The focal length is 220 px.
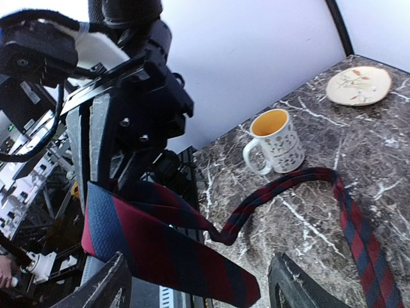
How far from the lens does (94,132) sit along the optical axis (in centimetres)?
12.7

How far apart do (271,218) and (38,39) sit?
1.438 feet

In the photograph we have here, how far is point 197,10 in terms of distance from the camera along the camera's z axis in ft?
1.866

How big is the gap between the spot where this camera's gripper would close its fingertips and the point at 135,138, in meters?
0.100

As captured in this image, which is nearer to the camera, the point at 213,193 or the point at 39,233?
the point at 213,193

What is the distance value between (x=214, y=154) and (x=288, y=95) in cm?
31.5

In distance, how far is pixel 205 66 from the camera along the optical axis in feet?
2.165

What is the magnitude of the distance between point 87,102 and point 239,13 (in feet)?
2.084

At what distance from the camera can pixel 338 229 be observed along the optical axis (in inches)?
11.99

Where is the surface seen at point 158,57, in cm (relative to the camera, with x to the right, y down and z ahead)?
(-2.7, -6.4, 13.4)

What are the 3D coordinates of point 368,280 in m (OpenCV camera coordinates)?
(0.246, 0.182, 0.215)

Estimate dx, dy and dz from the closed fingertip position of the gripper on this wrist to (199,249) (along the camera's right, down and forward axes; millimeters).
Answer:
(0, 8, 37)

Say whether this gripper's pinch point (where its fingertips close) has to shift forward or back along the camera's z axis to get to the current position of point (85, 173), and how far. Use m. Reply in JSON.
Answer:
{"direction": "forward", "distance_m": 0.035}

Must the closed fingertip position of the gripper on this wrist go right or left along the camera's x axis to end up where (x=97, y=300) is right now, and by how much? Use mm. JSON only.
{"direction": "left", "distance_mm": 36}

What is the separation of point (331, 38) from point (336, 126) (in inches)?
16.85

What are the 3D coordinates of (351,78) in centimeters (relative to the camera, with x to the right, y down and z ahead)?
(44.9, -22.2, 51.3)

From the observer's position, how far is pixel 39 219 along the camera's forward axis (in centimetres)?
245.3

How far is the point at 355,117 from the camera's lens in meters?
0.435

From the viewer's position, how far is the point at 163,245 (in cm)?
11.7

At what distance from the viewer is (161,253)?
11.6 centimetres

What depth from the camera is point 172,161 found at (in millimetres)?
566

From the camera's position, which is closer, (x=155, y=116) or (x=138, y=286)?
(x=155, y=116)

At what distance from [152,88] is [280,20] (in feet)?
2.207

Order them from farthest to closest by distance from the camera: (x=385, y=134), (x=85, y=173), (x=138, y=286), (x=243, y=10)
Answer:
(x=243, y=10), (x=138, y=286), (x=385, y=134), (x=85, y=173)

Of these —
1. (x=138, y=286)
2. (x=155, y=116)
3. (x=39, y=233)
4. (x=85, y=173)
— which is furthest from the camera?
(x=39, y=233)

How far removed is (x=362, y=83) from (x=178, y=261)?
2.098 feet
